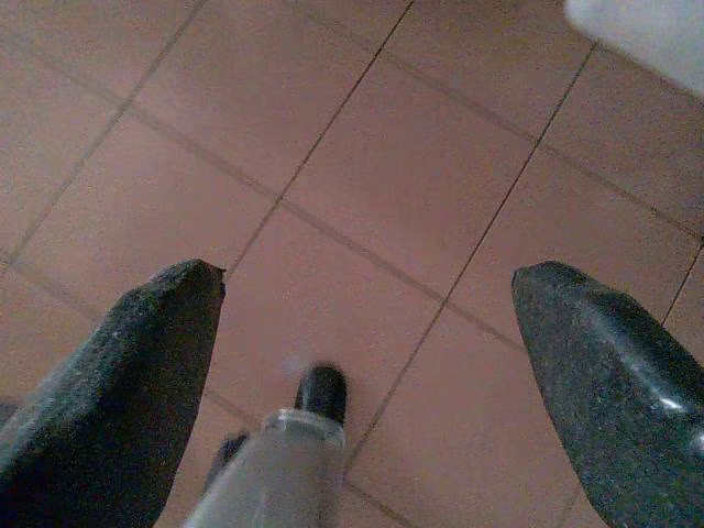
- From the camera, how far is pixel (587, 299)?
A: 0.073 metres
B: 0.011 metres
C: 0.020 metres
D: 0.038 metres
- A
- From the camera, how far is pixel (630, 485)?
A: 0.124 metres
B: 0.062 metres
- B
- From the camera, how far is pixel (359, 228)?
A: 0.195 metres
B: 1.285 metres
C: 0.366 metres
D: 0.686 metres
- D
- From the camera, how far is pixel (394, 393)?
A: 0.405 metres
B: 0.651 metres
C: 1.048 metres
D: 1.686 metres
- B
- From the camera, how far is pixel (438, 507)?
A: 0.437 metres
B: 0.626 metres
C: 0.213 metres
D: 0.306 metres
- B
